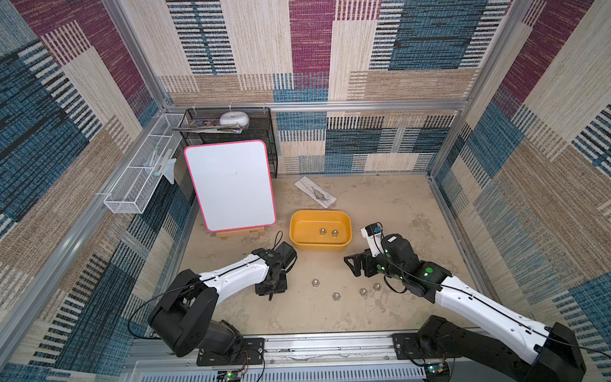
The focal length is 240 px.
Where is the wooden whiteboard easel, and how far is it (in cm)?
(225, 235), 99.1 cm
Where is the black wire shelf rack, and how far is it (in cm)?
(260, 116), 92.6 cm
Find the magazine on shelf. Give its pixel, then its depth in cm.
(204, 125), 93.1 cm
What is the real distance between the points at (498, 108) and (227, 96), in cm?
97.7
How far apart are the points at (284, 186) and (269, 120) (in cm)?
34.2
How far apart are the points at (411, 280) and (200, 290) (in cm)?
47.2
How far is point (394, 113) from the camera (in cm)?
101.7
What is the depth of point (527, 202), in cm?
73.3
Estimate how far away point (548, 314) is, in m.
0.677
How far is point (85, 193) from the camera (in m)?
0.616
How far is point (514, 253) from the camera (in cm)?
78.3
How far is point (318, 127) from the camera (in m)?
1.063
